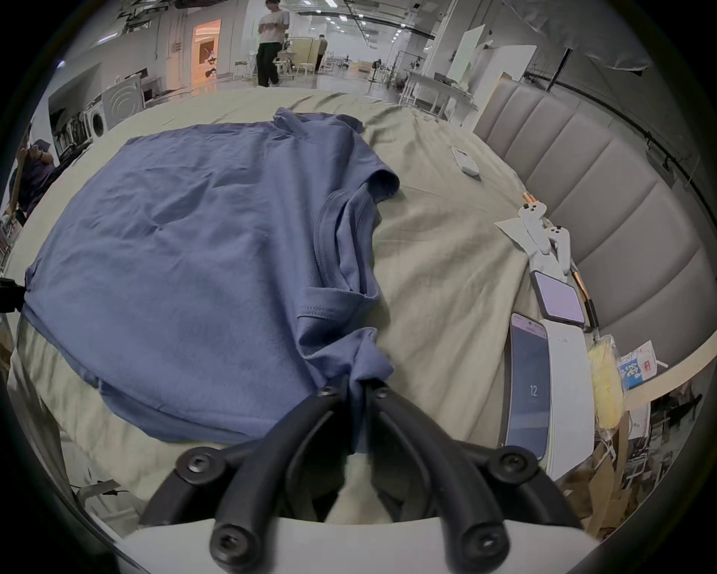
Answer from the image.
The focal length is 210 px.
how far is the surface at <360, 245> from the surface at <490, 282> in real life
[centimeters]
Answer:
15.7 cm
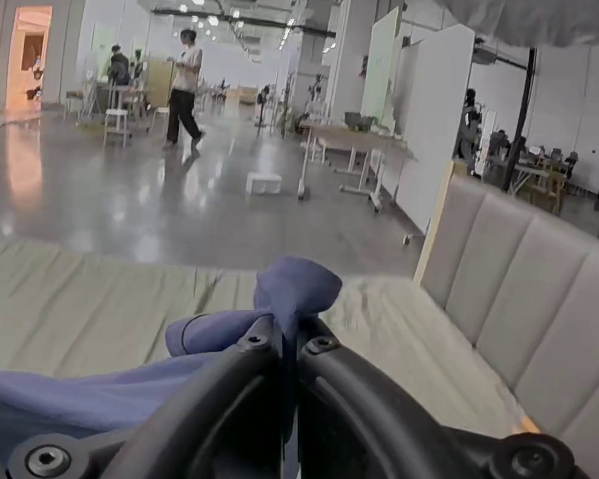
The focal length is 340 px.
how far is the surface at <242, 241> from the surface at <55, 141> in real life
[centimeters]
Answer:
352.7 cm
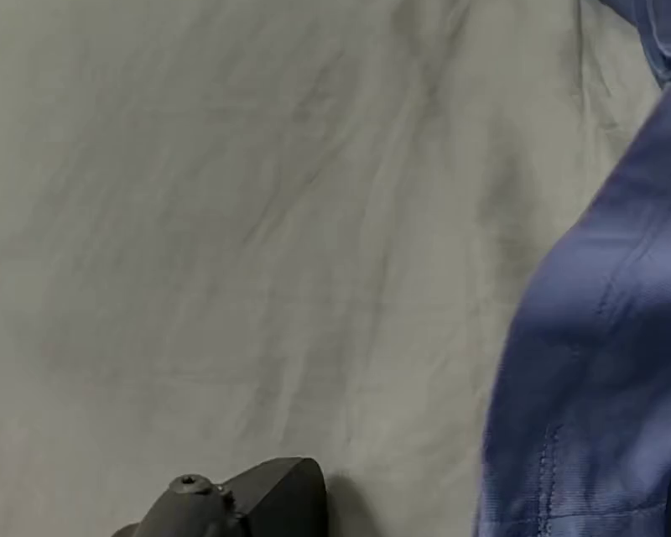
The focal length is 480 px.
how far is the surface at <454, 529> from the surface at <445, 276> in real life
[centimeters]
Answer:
6.3 cm
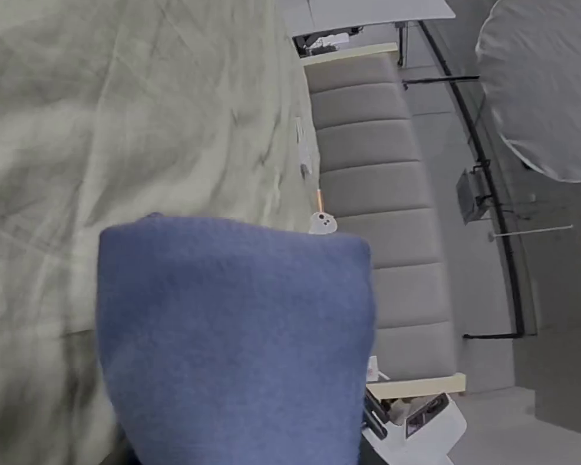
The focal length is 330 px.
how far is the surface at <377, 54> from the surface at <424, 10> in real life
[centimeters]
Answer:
193.5 cm
